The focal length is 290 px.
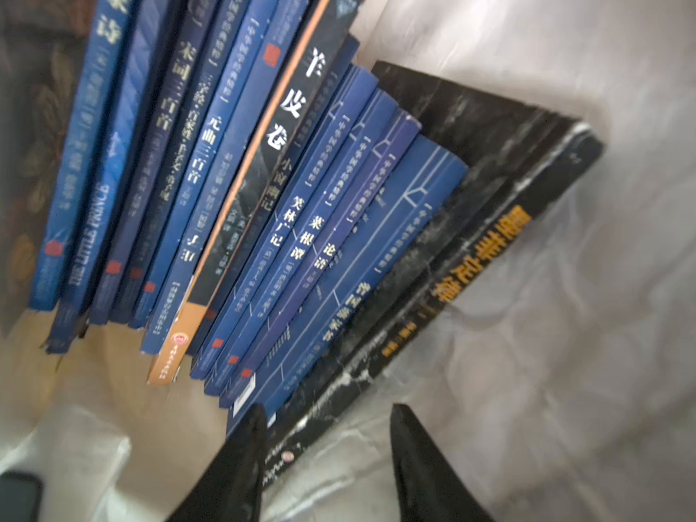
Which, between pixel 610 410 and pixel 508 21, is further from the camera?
pixel 508 21

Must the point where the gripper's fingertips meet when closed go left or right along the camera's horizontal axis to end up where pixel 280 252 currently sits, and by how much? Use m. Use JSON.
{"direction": "left", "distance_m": 0.029}

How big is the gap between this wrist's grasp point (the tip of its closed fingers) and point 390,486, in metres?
0.06

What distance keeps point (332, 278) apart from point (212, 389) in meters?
0.11

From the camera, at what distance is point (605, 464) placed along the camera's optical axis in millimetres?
99

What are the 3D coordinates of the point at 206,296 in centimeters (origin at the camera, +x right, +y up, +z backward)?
(-7.7, -1.8, -15.3)

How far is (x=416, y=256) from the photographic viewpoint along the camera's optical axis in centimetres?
12.1

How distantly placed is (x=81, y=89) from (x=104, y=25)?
0.02 metres

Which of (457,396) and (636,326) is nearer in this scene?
(636,326)

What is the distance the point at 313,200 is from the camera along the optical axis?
13.7cm

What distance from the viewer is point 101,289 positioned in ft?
0.46

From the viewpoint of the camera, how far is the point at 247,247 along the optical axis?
148 millimetres

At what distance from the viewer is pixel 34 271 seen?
0.13 m

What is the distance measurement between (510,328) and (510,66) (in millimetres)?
116

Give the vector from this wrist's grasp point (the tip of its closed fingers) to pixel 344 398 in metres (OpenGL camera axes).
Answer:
(0.004, -0.009, -0.039)

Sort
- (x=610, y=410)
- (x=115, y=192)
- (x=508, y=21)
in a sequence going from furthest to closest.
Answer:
(x=508, y=21) > (x=115, y=192) > (x=610, y=410)

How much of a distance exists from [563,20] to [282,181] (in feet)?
0.46

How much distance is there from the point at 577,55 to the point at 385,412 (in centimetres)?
17.1

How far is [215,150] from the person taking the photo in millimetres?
127

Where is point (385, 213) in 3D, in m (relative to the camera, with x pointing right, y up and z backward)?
(0.016, 0.019, -0.127)

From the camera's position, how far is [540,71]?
136mm

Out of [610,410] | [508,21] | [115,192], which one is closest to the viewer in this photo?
[610,410]

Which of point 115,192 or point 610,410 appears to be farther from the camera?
point 115,192

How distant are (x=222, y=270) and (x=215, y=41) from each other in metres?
0.10

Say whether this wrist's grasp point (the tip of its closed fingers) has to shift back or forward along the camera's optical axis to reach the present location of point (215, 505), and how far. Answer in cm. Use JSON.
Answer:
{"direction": "back", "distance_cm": 3.7}

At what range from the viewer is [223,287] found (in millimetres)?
157

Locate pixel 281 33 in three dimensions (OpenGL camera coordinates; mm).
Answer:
(-26, 82, -110)
